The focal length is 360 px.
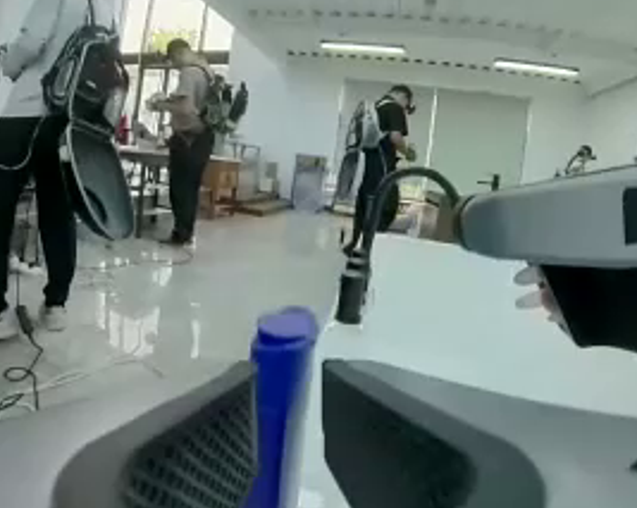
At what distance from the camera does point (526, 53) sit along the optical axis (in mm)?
3992

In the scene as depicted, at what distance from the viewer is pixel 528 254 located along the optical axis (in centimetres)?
12.3

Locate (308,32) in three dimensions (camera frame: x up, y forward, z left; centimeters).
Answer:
(295.8, 423.1, 9.0)

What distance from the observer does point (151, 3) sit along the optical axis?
14.619 ft

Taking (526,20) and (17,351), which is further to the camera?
(526,20)

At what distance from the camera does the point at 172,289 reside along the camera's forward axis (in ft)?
6.643

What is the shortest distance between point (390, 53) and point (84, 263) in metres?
4.397

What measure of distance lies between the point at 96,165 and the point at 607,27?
16.530 ft

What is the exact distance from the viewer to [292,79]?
4679 mm

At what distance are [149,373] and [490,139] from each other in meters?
4.968

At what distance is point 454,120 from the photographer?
466.9 cm

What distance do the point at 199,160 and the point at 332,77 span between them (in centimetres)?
277.7

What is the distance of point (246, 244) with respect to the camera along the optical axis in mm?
3346

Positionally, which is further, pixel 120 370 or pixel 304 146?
pixel 304 146

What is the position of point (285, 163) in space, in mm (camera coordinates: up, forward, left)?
(1314, 5084, 480)

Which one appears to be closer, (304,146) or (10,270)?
(10,270)

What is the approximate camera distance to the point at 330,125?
4.753m
